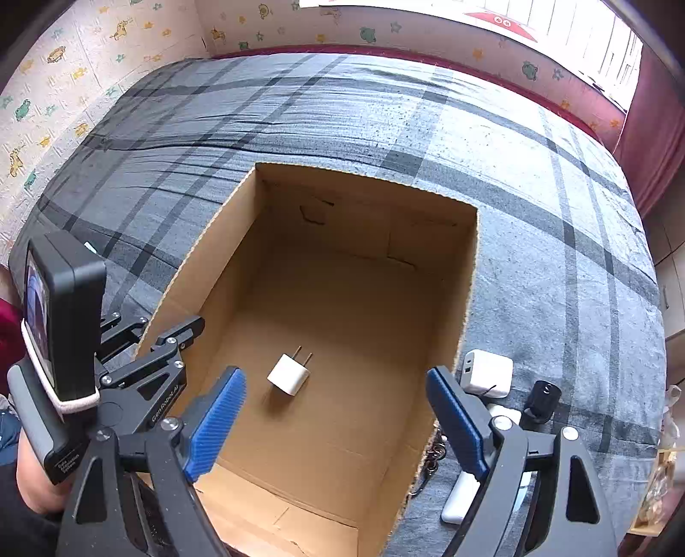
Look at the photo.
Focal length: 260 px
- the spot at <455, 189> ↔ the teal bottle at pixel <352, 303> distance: No teal bottle in this image.
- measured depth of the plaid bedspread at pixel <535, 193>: 13.1 inches.
